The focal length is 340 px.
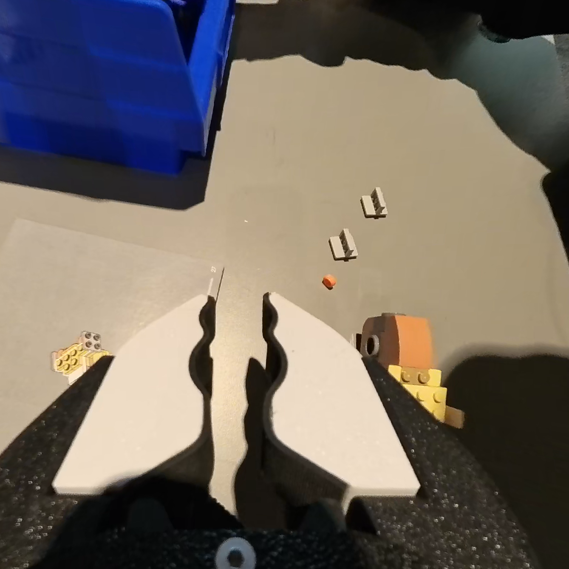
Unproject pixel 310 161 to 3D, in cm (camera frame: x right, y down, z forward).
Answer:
(1.5, -8.7, 27.0)

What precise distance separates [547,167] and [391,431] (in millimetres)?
335

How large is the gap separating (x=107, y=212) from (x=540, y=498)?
11.87 inches

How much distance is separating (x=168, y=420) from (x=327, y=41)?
364 mm

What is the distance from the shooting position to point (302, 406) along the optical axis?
77mm

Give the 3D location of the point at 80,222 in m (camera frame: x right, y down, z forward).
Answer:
(-0.129, -0.037, 0.204)

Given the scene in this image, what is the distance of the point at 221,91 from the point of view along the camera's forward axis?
282 mm

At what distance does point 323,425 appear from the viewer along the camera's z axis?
73mm

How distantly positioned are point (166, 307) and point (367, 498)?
156 millimetres

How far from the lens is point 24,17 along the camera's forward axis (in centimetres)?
14.5

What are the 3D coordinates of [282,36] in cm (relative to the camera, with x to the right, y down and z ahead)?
(-0.7, -21.0, 32.9)

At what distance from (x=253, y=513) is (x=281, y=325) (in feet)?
0.367

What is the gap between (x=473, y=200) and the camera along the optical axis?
11.36 inches

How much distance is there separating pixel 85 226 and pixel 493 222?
0.935 feet

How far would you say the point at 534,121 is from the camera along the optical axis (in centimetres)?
34.9

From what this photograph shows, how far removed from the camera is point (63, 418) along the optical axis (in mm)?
66

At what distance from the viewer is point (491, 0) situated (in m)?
0.319

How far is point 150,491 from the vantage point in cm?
5.7
